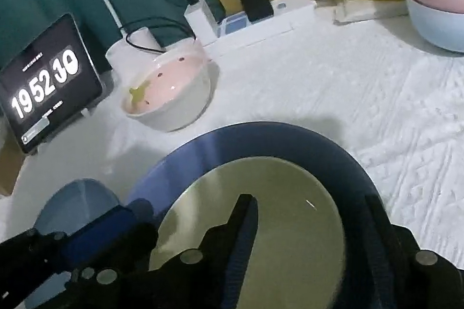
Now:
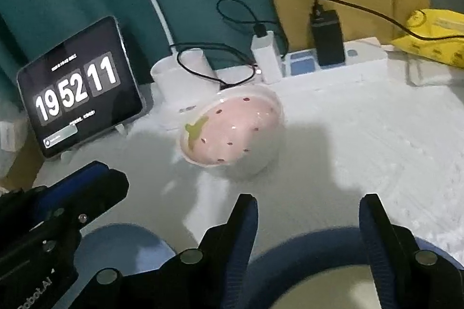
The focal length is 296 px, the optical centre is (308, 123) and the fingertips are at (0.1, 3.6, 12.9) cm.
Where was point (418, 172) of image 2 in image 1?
[341, 95]
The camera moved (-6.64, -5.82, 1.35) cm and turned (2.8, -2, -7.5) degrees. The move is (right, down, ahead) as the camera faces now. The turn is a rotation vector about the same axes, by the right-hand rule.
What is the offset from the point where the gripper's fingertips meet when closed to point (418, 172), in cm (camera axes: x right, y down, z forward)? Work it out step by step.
Same point in image 1: (341, 95)
Lens distortion: too large to triangulate
Estimated depth ≈ 28.4 cm
Right of the camera ≈ 11.2 cm
Down from the camera ≈ 5.0 cm
Offset = (right, down, depth) − fingertips = (11.2, 5.0, 28.4) − (0.1, 3.6, 12.9) = (11.1, 1.4, 15.5) cm
Between the fingers? no
